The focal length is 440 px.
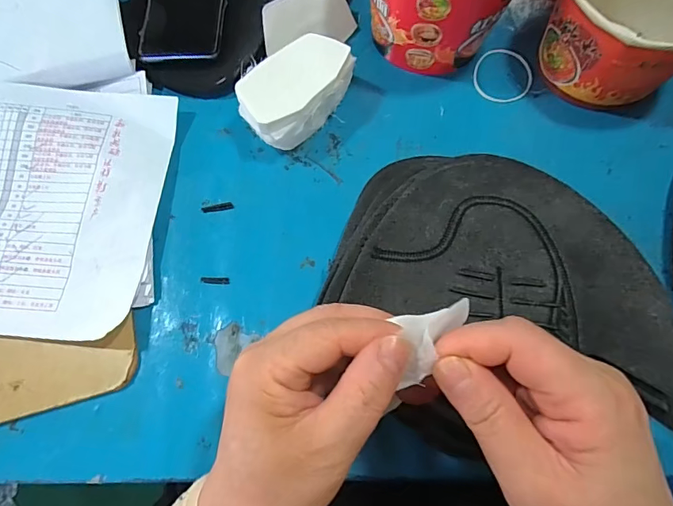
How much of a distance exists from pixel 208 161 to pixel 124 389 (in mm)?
188

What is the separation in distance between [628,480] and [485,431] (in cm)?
4.8

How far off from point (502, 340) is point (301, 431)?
0.294 feet

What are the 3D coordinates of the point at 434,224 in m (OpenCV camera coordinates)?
(0.064, -0.019, 0.295)

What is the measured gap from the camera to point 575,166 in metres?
0.368

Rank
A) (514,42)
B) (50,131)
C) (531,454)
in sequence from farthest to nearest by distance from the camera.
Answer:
1. (514,42)
2. (50,131)
3. (531,454)

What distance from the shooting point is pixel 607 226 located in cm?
29.8

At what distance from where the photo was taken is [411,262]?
11.19 inches

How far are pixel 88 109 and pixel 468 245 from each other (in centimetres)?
32.6

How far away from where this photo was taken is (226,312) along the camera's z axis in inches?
12.73

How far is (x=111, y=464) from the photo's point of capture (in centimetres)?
29.0

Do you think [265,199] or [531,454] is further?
[265,199]

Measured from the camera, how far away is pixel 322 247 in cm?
34.2

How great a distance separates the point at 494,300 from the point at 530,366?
0.330 ft

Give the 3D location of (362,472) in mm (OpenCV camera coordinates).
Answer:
(16, 142, 294)

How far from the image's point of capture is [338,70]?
339 mm

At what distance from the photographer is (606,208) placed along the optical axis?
1.169ft

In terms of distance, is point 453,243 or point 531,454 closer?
point 531,454

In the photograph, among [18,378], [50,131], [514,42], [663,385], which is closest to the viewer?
[663,385]

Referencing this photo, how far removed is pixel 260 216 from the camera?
0.351 meters

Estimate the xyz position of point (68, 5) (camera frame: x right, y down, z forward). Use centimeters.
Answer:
(-23.1, -21.3, 35.3)

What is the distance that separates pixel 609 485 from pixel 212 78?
1.233 ft

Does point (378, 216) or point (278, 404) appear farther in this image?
point (378, 216)
